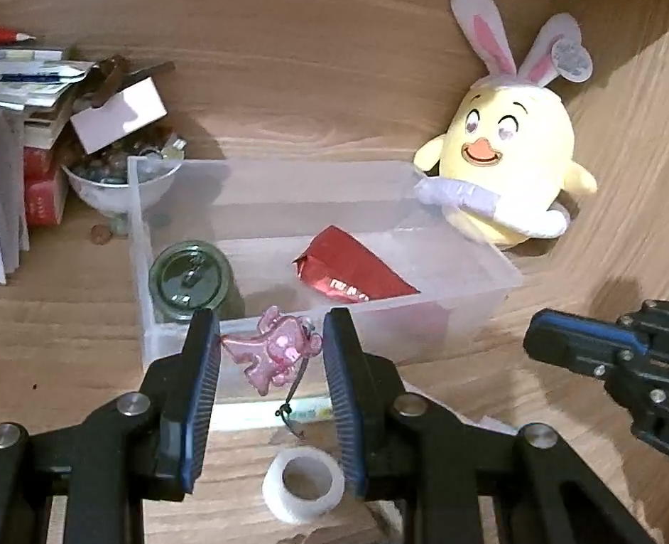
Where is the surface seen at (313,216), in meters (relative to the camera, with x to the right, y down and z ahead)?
(-0.018, -0.049, 0.384)

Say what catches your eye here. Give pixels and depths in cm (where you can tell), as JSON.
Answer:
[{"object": "clear bin", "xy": [459, 322]}, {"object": "pink charm", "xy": [274, 348], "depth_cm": 12.7}]

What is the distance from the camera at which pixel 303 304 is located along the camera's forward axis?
12.88 inches

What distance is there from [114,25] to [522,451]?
1.301 ft

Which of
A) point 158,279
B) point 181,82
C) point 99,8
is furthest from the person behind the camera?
point 181,82

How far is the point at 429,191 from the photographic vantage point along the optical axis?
38.2cm

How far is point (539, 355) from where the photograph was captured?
0.583ft

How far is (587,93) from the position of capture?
40.2 cm

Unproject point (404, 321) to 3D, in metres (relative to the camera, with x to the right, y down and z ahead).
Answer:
(0.043, 0.030, 0.263)

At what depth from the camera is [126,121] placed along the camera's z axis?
0.290m

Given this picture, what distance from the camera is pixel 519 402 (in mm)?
310

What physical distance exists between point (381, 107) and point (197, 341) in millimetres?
410

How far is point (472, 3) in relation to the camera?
0.377 m

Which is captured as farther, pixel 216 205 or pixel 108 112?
pixel 216 205

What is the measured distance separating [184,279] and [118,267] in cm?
14.0

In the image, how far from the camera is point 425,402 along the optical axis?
0.085m

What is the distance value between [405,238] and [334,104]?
0.512 feet

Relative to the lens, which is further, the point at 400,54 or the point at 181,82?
the point at 400,54
